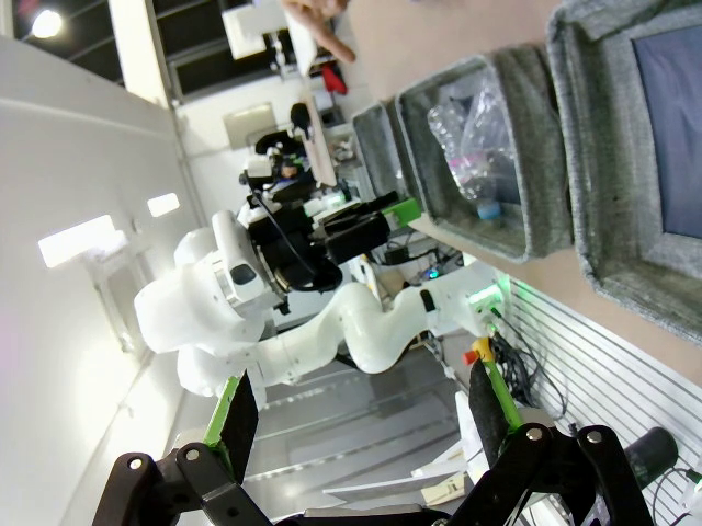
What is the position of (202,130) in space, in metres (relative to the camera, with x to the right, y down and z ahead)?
(-2.225, -2.173, 5.570)

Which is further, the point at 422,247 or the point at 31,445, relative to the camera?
the point at 422,247

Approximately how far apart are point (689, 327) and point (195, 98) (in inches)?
254.79

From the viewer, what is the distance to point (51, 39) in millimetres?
3375

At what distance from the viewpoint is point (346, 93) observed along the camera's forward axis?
5.13m

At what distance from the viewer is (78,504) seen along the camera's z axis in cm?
140.5

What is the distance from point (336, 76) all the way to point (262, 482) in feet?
16.64

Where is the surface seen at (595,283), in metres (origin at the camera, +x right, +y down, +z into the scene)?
(0.192, 0.008, 0.271)

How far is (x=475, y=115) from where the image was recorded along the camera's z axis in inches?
17.72

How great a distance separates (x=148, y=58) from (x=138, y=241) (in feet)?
11.62

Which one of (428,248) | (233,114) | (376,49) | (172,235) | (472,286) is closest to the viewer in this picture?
(376,49)

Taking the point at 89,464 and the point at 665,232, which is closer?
the point at 665,232

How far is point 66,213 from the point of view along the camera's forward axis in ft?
7.43

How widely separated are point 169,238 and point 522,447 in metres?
4.68

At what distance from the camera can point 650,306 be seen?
21.7 centimetres

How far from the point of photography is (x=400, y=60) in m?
0.70

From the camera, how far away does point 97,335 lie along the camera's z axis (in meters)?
2.23

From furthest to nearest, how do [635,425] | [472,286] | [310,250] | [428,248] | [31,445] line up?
[428,248] > [31,445] > [472,286] > [635,425] > [310,250]

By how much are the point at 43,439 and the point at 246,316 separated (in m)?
1.83

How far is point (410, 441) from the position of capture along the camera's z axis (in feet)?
12.40

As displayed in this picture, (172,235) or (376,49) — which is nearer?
(376,49)

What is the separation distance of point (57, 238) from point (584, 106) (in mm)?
2745

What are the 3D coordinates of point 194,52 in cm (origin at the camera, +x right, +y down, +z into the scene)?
(-240.3, -346.4, 527.7)
